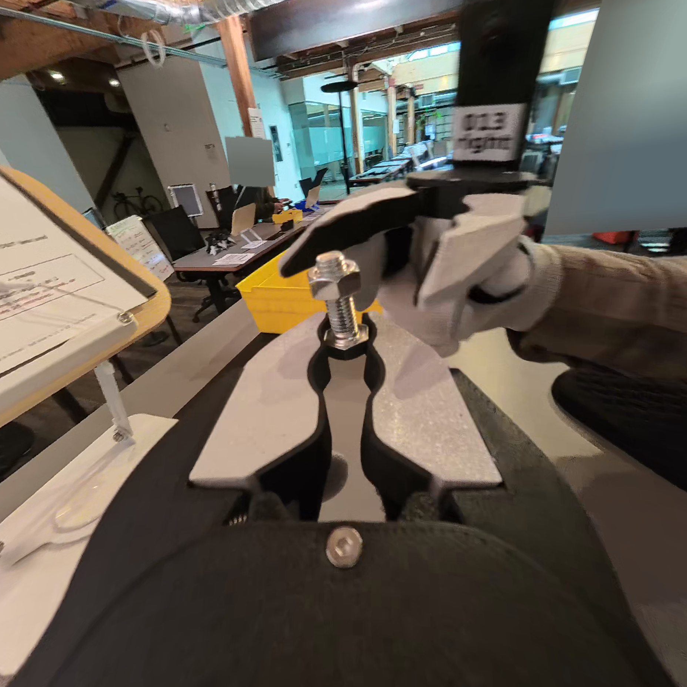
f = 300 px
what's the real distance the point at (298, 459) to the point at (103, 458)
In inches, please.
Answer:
roughly 16.8 inches
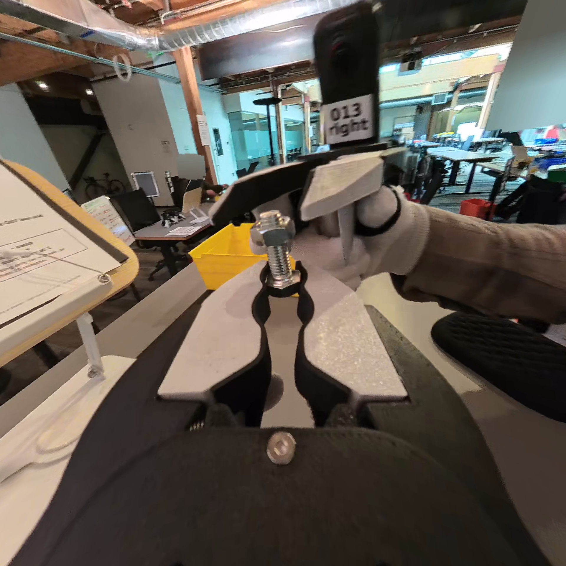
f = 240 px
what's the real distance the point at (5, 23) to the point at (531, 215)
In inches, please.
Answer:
roughly 264.9 inches
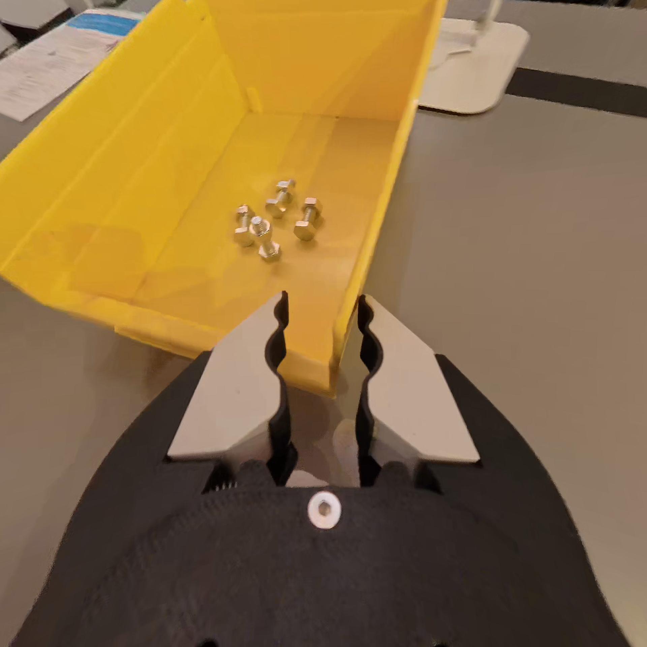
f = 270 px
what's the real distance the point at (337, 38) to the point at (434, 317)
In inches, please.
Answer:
roughly 9.6 inches
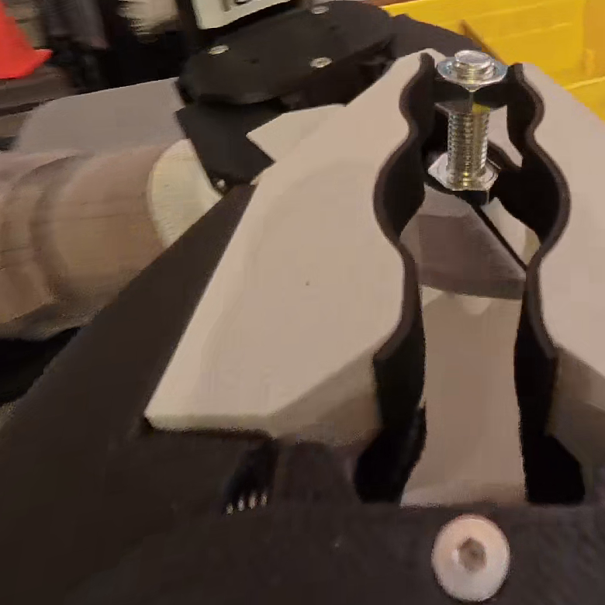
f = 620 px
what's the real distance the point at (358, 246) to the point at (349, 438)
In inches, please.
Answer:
roughly 0.9 inches
